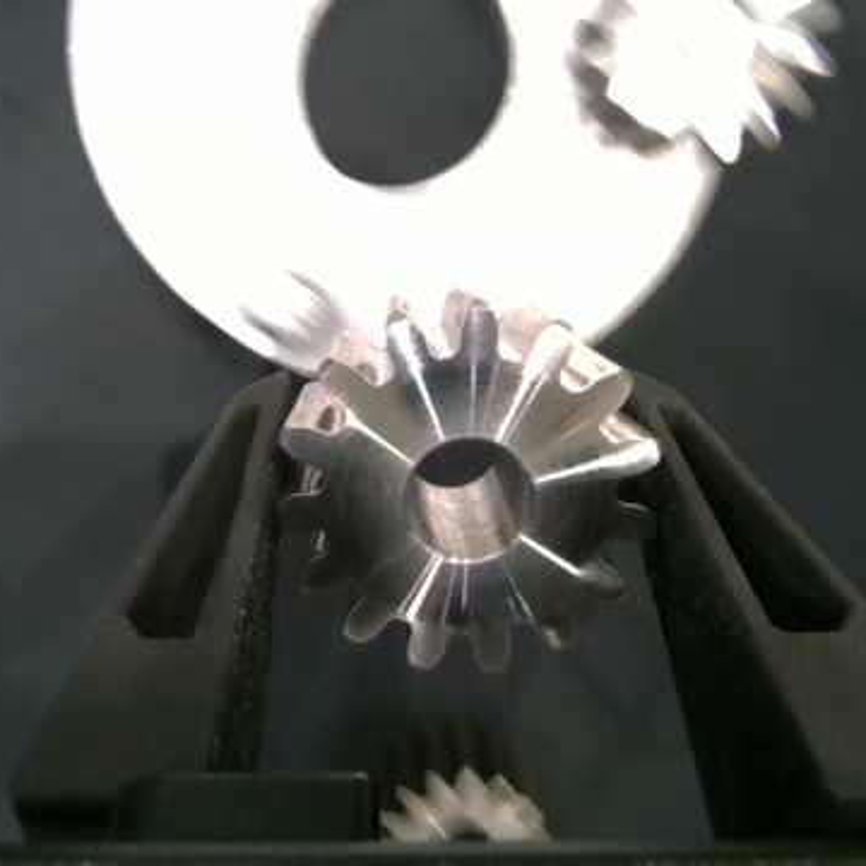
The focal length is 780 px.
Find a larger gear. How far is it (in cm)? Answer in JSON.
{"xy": [455, 807], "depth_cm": 18.6}
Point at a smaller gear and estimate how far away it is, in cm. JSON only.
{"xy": [470, 501], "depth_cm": 11.1}
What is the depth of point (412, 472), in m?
0.100
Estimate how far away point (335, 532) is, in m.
0.102
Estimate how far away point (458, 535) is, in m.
0.106
